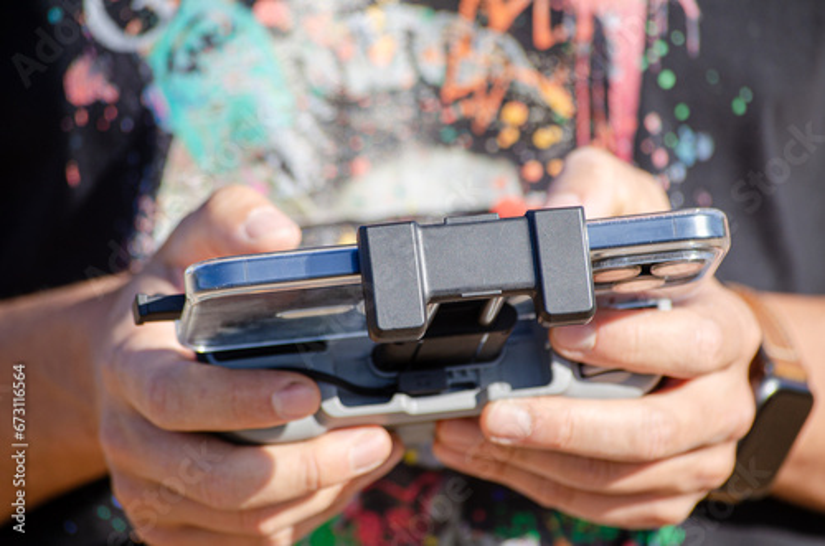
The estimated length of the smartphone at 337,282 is 15.3 cm.
